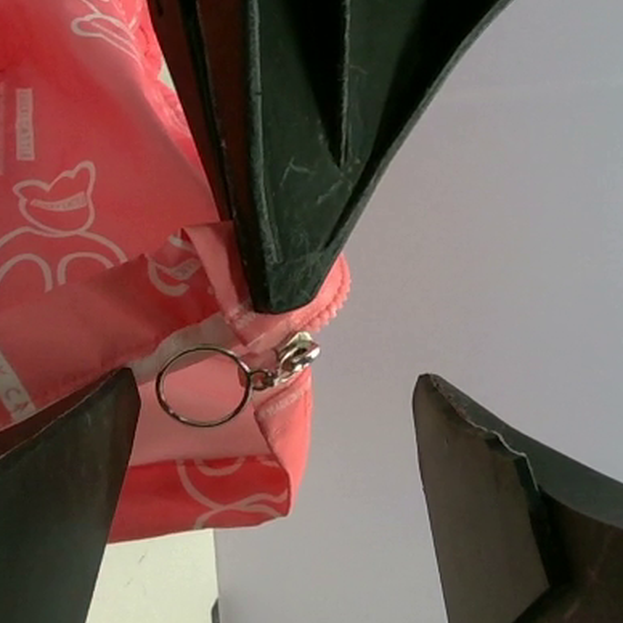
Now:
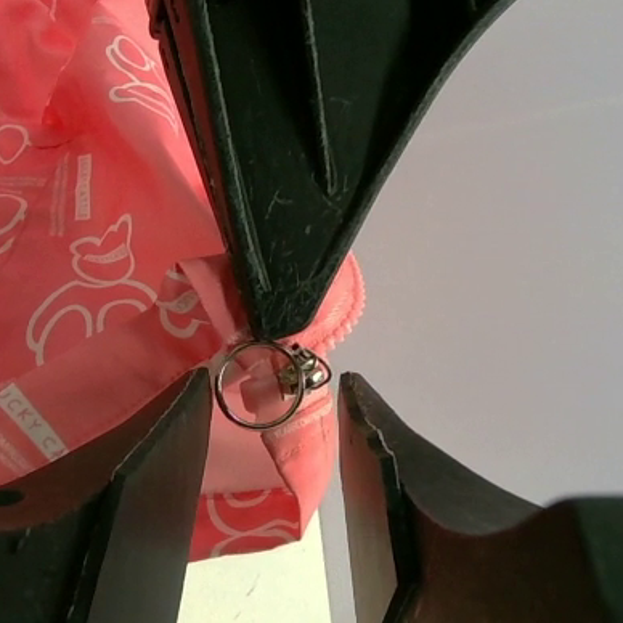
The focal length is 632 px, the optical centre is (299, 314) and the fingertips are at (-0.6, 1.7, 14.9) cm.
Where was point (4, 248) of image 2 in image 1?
out of view
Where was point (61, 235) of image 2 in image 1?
[1, 174]
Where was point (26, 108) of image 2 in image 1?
out of view
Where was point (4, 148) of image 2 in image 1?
out of view
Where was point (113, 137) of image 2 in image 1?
[74, 74]
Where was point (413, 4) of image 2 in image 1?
out of view
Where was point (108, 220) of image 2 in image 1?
[59, 165]
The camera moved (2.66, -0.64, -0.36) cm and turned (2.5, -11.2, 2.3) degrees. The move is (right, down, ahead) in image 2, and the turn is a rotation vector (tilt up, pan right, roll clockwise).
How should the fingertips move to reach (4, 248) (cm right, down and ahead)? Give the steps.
In image 1: out of view, so can't triangulate
Estimated depth ≈ 22.5 cm
Right of the camera = (x − centre x) × depth / focal length = (4 − 299) × 22.5 / 632 = -10.5 cm
Down from the camera = (y − centre y) × depth / focal length = (248 − 314) × 22.5 / 632 = -2.3 cm
From the fingertips = (right, down, depth) − fingertips = (-10.5, -2.3, 22.5) − (-0.6, 1.7, 14.9) = (-9.9, -4.0, 7.6) cm
Between the fingers? no
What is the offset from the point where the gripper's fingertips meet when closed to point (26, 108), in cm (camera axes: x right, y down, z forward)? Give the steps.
In image 1: out of view, so can't triangulate
Estimated depth ≈ 29.4 cm
Right of the camera ≈ -12.8 cm
Down from the camera ≈ -9.7 cm
From the fingertips = (right, down, depth) − fingertips = (-12.8, -9.7, 29.4) − (-0.6, 1.7, 14.9) = (-12.2, -11.4, 14.5) cm
Between the fingers? no
